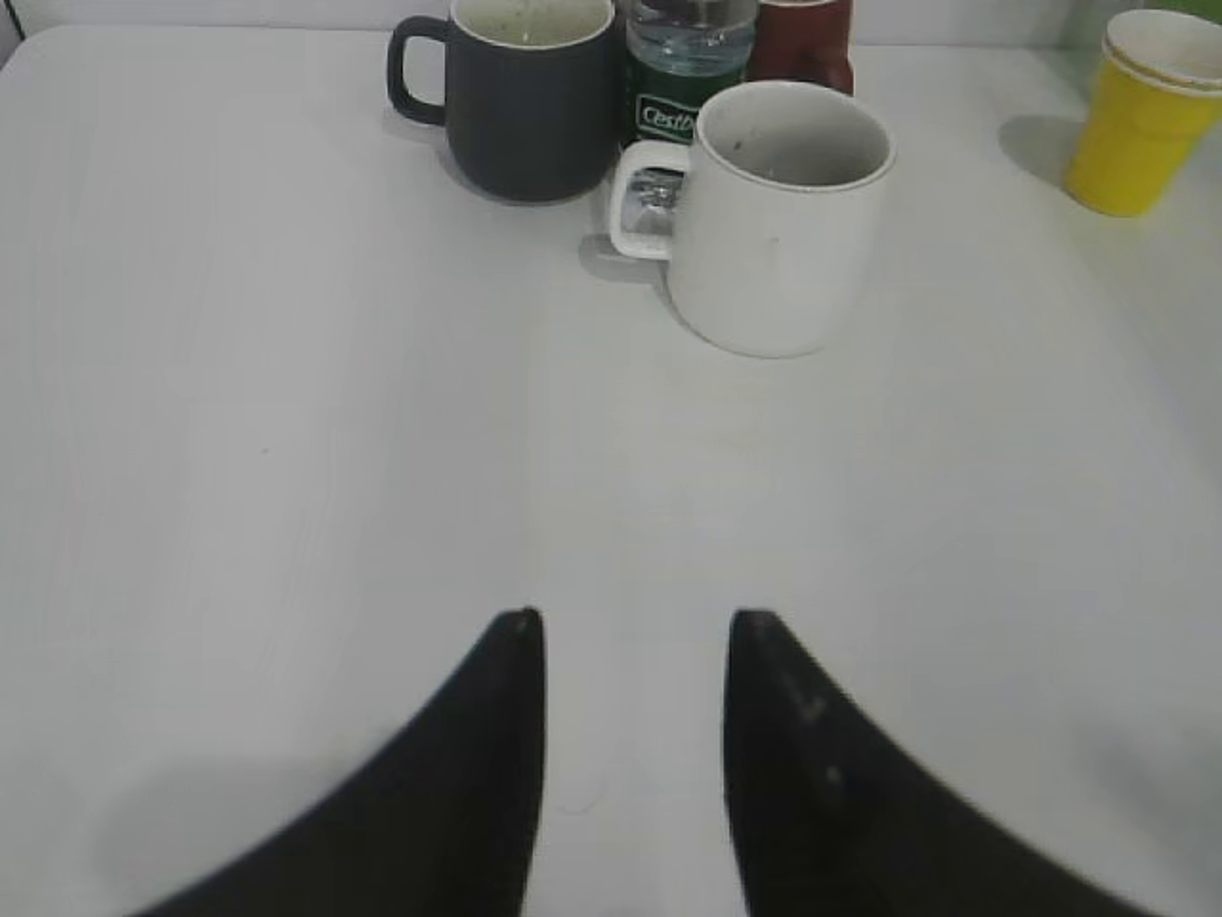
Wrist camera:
### The cup at (787, 163) width (cm)? No need to be exact.
11 centimetres

### Looking at this photo, what's the depth of the handle at (434, 29) (cm)? No need to be exact.
47 centimetres

